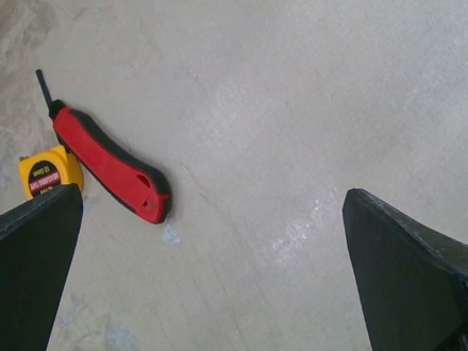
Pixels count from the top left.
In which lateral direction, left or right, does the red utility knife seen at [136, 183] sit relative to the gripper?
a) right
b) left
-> b
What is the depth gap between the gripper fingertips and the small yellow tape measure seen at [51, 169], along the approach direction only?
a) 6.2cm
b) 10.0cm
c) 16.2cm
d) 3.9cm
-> c
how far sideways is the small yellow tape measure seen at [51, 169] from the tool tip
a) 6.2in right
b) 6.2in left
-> b
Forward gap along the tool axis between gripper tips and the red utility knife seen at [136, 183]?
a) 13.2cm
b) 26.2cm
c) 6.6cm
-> a
